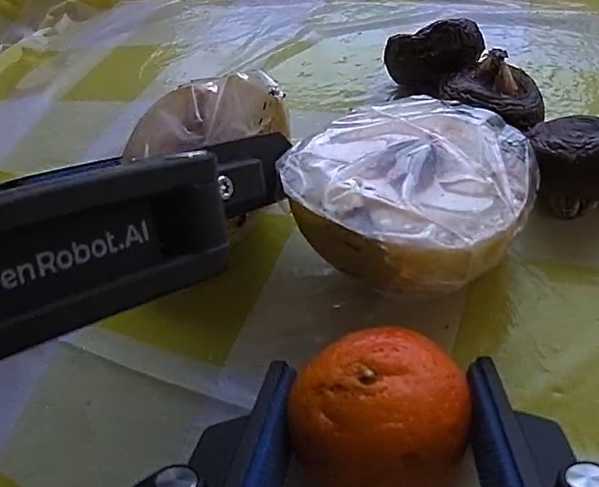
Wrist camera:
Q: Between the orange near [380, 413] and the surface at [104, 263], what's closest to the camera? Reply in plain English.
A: I'd say the surface at [104, 263].
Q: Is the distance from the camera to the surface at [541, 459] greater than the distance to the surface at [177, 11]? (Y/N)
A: N
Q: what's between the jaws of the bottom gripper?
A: a small orange citrus fruit
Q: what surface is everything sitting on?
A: A table-like surface with a yellow-green and white checked cloth that looks covered in clear plastic.
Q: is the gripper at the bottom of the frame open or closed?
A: It's partly open, with its jaws apart on either side of an object.
